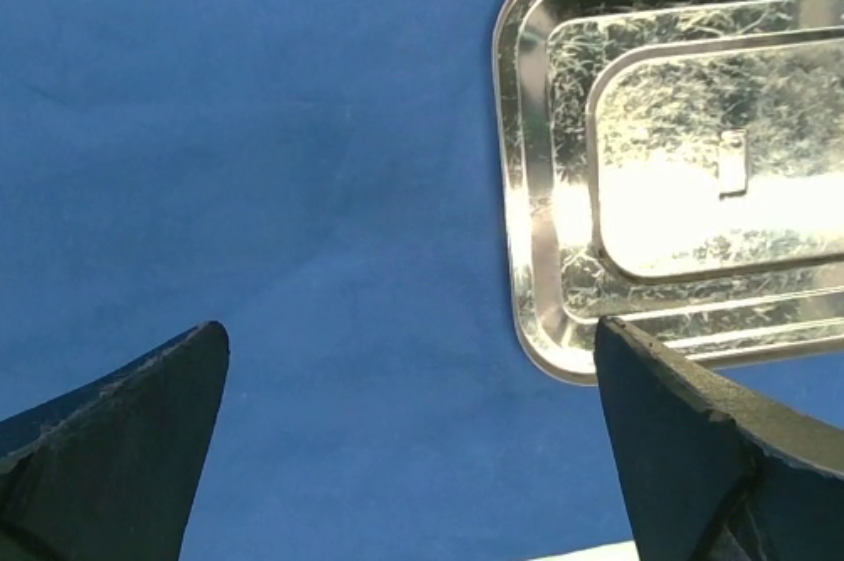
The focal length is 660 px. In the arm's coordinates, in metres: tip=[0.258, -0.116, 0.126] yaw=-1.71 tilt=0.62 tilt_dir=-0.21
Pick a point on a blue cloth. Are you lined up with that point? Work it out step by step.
Blue cloth: at (195, 88)
Going straight down, the gripper lands at: (408, 223)
Offset right in the image ≈ -0.076 m
Offset up in the image ≈ 0.050 m
Image right, in the arm's axes = (cos(yaw), sin(yaw)) = (cos(-1.71), sin(-1.71)) = (-0.139, -0.990)
Image up, in the arm's axes = (-sin(yaw), cos(yaw)) = (0.990, -0.139)
Move = offset right × image right + offset up × image up = -0.076 × (-0.139, -0.990) + 0.050 × (0.990, -0.139) = (0.060, 0.068) m
New position = tip + move = (0.258, -0.116) + (0.060, 0.068) = (0.318, -0.048) m
Length of the move = √(0.060² + 0.068²) = 0.091 m
Lined up (within 0.02 m)? 0.091 ≥ 0.02, so no
